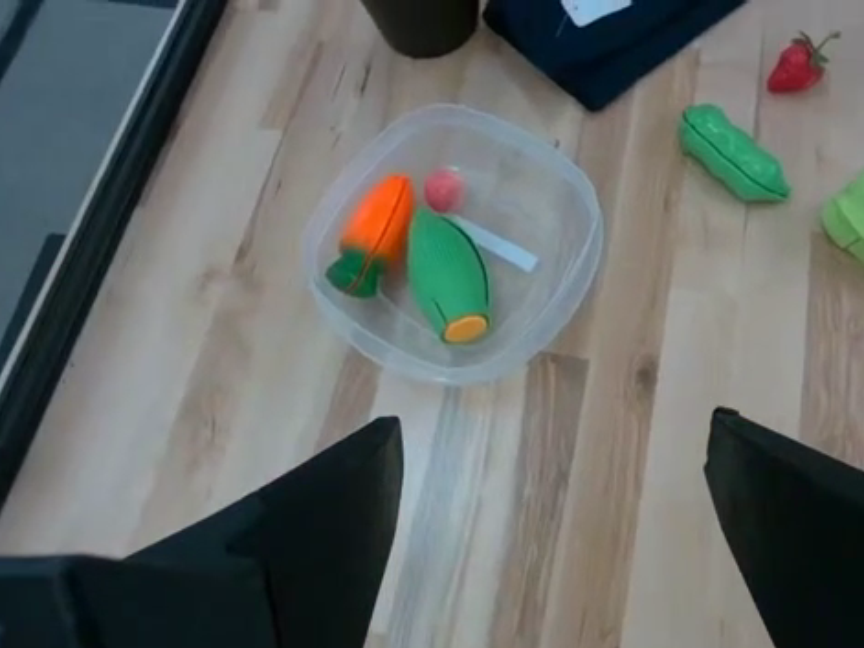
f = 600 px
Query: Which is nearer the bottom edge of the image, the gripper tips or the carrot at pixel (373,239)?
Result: The gripper tips are closer to the bottom edge than the carrot at pixel (373,239).
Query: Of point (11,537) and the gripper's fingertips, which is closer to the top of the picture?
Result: The gripper's fingertips are closer to the top edge than point (11,537).
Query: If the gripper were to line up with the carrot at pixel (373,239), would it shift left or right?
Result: The carrot at pixel (373,239) lies to the gripper's left.
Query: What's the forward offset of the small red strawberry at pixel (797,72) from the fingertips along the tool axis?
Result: The axial distance from the jaws to the small red strawberry at pixel (797,72) is 361 mm.
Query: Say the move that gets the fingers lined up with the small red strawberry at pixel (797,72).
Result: The gripper is lined up with the small red strawberry at pixel (797,72) once it moves 202 mm right and 89 mm up.
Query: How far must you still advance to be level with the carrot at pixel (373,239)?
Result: The along-axis distance from the fingertips to the carrot at pixel (373,239) works out to 282 mm.
